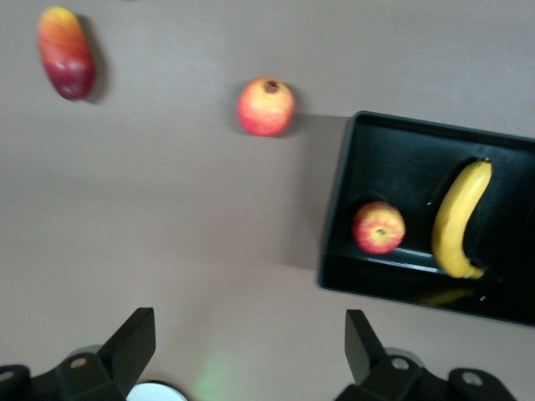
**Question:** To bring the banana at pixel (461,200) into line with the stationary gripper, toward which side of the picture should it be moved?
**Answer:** left

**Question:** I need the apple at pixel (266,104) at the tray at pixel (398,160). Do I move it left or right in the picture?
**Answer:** right

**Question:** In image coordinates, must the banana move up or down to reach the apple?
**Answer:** up

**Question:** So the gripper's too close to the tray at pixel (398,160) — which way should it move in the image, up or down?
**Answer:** down

